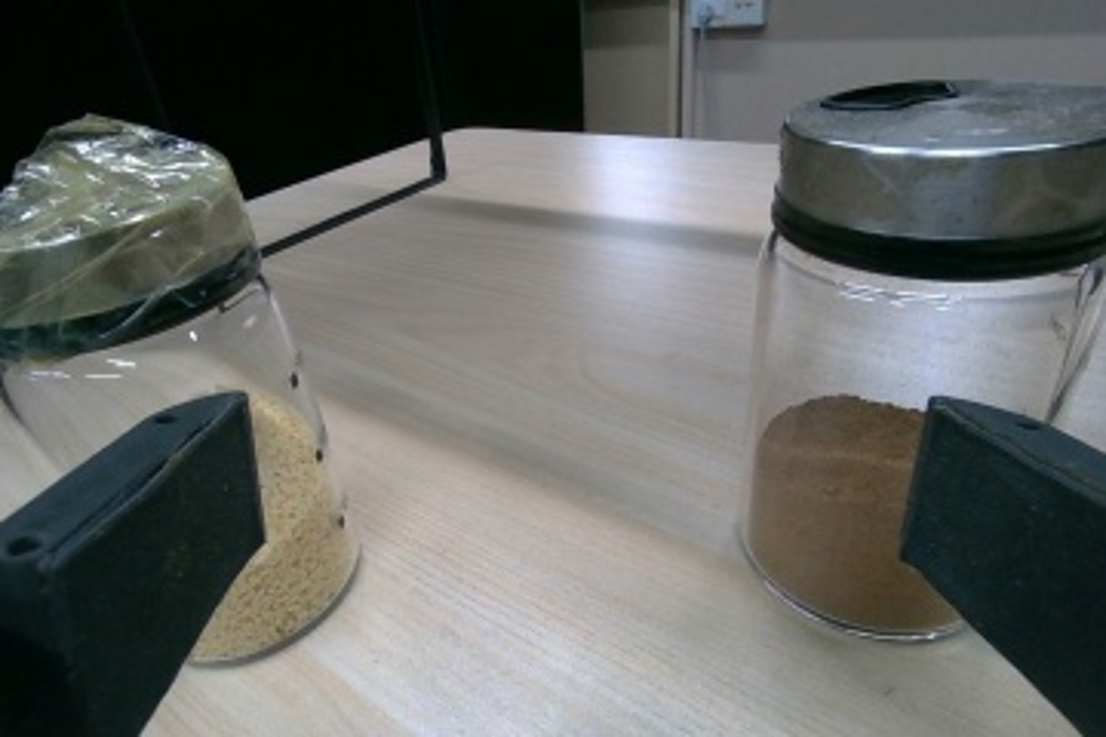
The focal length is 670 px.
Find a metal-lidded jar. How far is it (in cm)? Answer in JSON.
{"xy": [956, 182], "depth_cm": 9.8}
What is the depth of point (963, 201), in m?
0.099
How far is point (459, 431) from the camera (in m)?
0.235
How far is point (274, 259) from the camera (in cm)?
40.7
